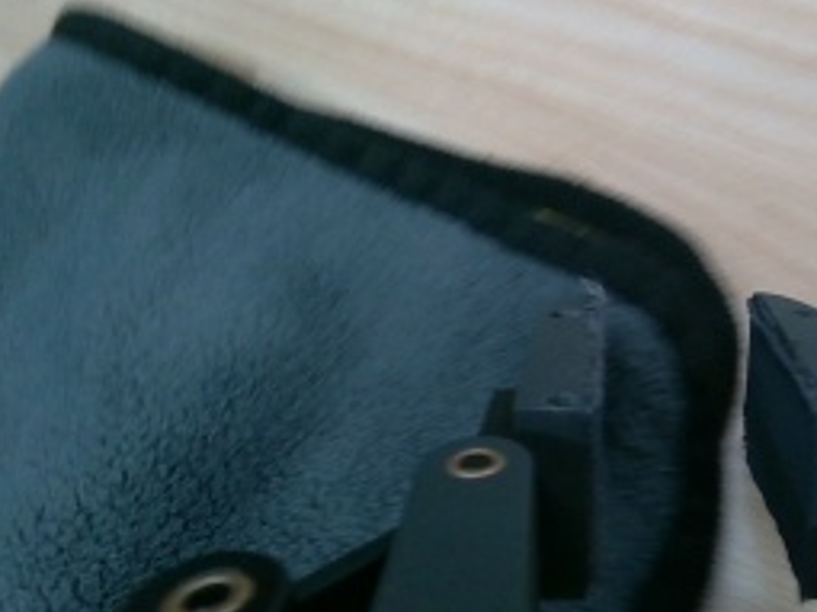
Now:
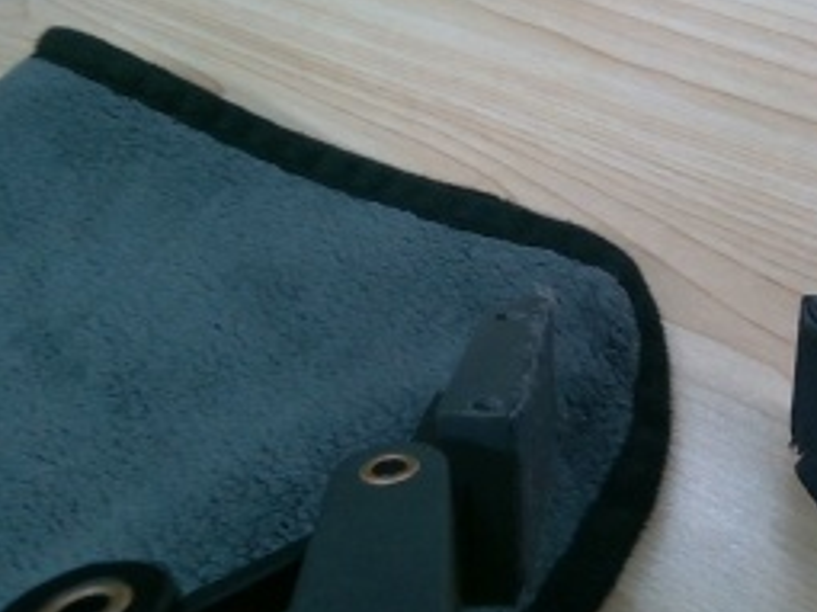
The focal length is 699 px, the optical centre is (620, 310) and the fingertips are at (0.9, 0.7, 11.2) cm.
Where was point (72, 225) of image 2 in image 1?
[102, 220]
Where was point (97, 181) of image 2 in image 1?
[126, 172]
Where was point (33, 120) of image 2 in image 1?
[55, 108]
